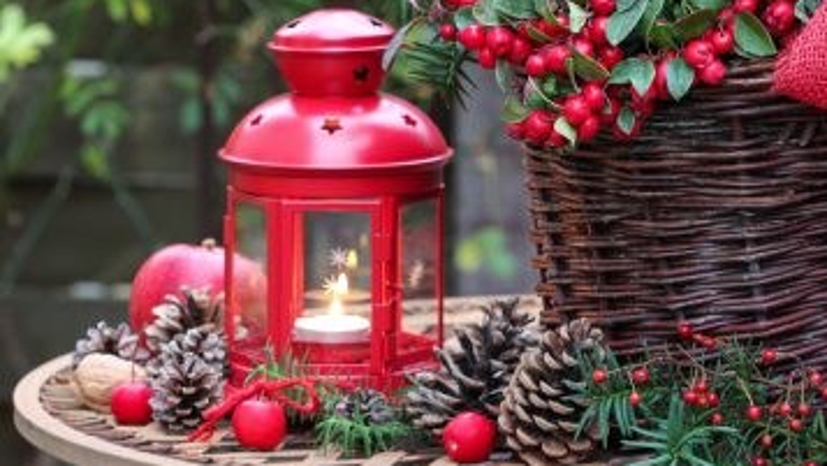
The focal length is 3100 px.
**Question:** Find the distance between the pine cone at (552,399) and the camera.
a. 16.5 ft
b. 9.5 ft
c. 5.5 ft
**Answer:** c

**Question:** Camera distance of the woven willow basket at (735,228)?
a. 35.7 ft
b. 5.5 ft
c. 19.1 ft
d. 10.2 ft
**Answer:** b

**Question:** Next, the distance between the woven willow basket at (735,228) and the metal lantern at (337,214).
a. 3.0 ft
b. 1.7 ft
c. 1.0 ft
**Answer:** c

